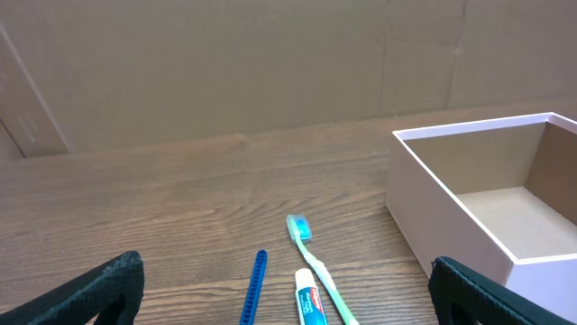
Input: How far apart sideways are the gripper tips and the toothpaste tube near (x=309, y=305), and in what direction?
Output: Right: 1.7 cm.
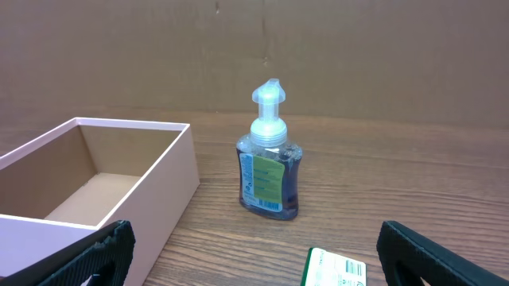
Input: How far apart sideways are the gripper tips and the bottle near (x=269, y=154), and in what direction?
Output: Right: 1.8 cm.
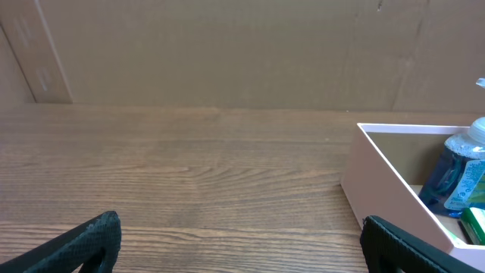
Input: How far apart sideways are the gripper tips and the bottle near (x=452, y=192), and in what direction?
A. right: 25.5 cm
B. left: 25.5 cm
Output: A
